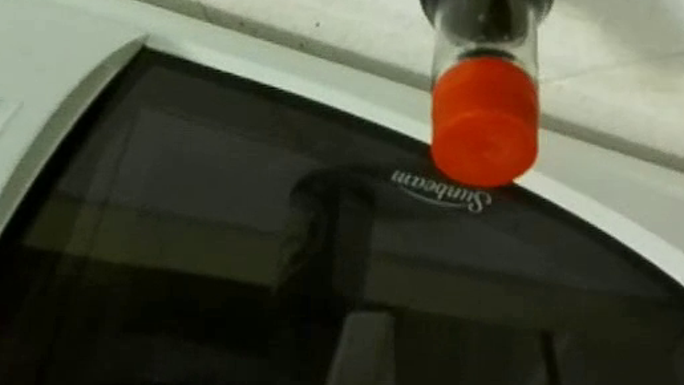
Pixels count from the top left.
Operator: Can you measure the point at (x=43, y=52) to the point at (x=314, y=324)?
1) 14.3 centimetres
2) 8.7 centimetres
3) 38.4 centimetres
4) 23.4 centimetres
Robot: 1) 14.3 centimetres
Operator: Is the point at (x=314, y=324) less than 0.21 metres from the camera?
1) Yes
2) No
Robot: 2) No
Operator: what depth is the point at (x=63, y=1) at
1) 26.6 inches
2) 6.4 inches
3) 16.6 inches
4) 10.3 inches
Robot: 3) 16.6 inches
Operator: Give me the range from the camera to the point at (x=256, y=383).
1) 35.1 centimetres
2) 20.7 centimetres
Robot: 1) 35.1 centimetres
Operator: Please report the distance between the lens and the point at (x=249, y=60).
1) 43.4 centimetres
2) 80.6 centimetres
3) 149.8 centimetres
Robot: 1) 43.4 centimetres
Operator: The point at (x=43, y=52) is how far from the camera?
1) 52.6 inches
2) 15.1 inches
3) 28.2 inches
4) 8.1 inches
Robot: 2) 15.1 inches
